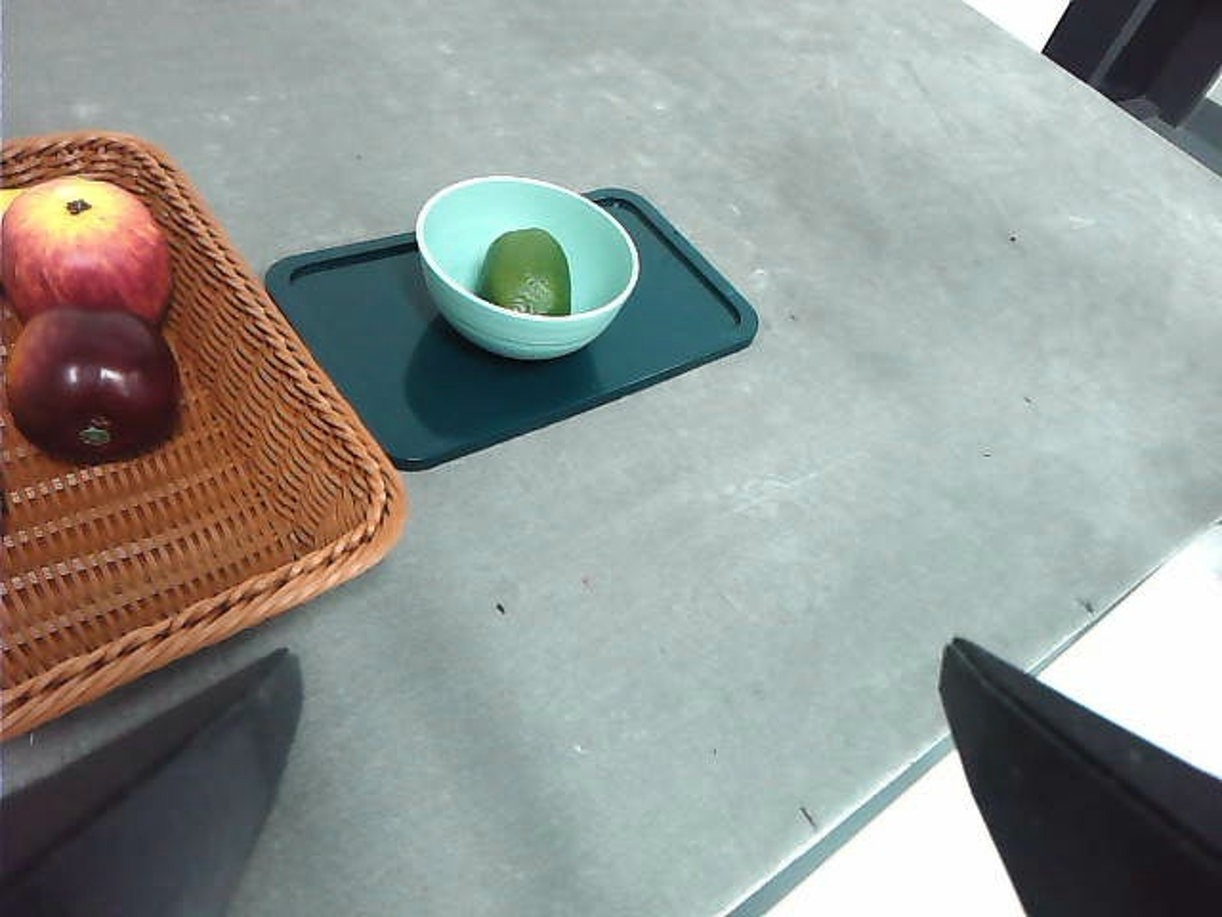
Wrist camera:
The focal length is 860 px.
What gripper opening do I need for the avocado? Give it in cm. 4.7 cm
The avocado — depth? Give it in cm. 47.0 cm
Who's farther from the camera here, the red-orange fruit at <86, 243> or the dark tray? The dark tray
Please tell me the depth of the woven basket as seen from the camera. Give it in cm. 38.1 cm
